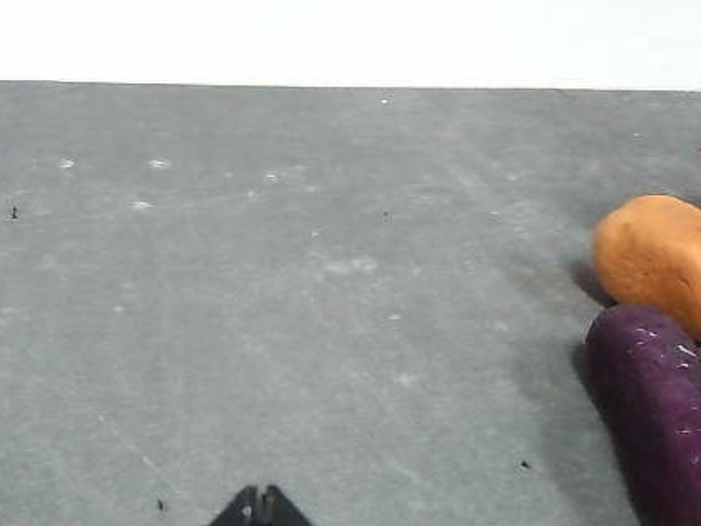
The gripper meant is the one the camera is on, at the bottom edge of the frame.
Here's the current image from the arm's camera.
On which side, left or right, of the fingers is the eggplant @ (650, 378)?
right
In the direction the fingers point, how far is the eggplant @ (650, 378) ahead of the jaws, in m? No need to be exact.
0.16 meters
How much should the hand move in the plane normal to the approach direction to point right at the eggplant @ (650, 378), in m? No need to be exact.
right 0.15 meters; down 0.04 meters
